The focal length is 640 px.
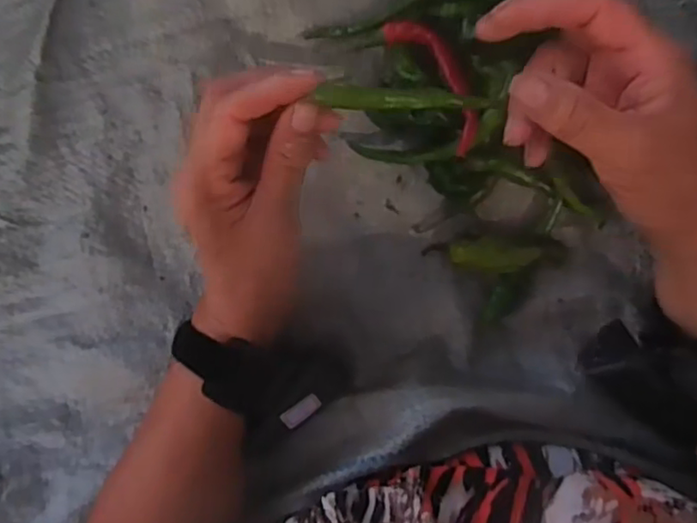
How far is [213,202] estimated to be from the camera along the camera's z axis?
302 mm

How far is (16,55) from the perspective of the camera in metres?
0.400

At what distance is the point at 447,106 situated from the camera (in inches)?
13.31

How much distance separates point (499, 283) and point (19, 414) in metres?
0.320

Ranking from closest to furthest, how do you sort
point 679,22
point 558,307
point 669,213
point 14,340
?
1. point 669,213
2. point 679,22
3. point 558,307
4. point 14,340

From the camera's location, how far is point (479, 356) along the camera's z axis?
393mm

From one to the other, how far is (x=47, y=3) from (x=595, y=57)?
0.315 metres

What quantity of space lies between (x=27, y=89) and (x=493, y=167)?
0.943 feet

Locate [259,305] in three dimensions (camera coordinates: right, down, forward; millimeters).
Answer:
(-45, 22, 328)

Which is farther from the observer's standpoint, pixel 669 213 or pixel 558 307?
pixel 558 307

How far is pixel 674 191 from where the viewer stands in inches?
11.36

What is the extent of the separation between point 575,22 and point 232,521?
316 millimetres

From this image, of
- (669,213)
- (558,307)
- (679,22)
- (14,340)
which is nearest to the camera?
(669,213)

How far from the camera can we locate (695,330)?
32.6 centimetres

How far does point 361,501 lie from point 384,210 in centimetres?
17.4

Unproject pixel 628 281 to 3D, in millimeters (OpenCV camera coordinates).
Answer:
(161, 11, 373)

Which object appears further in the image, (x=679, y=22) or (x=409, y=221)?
(x=409, y=221)

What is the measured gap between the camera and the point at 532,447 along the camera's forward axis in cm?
36.8

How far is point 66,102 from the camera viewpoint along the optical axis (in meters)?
0.407

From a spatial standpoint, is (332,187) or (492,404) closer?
(492,404)

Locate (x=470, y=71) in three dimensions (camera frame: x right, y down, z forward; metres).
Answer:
(0.070, -0.108, 0.368)

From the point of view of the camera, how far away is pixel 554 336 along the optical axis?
38.7cm

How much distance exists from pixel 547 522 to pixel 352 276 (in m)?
0.184
